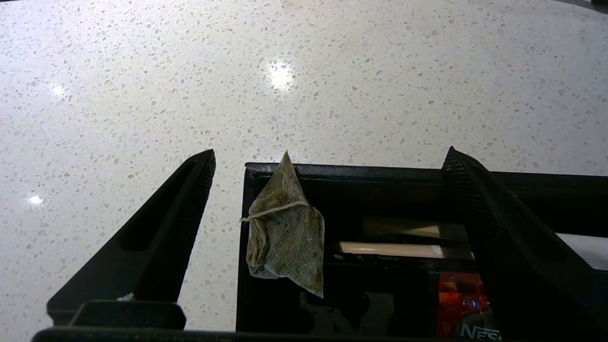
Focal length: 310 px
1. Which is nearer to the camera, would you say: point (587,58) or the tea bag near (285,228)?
The tea bag near (285,228)
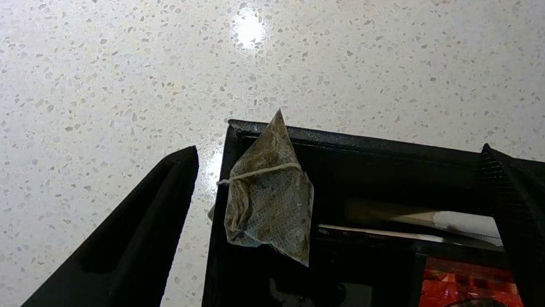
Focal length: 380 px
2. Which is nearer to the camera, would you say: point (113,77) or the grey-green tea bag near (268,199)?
The grey-green tea bag near (268,199)
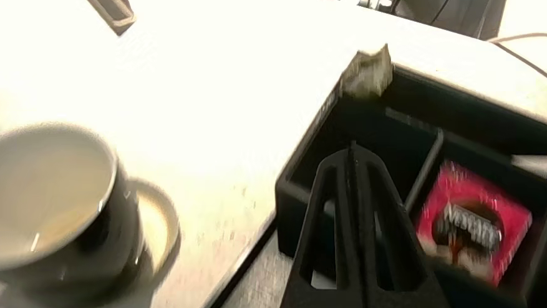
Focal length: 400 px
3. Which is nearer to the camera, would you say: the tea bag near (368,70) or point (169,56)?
The tea bag near (368,70)
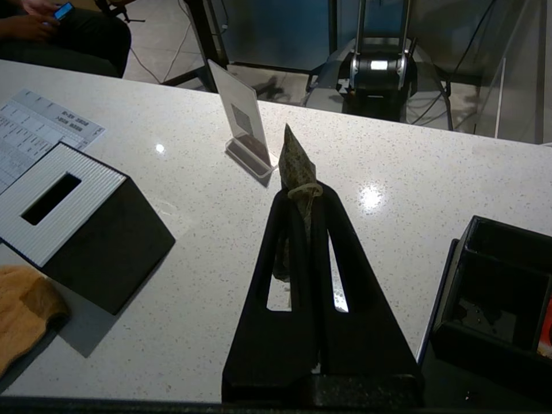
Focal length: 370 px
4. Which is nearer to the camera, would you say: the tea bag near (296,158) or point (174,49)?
The tea bag near (296,158)
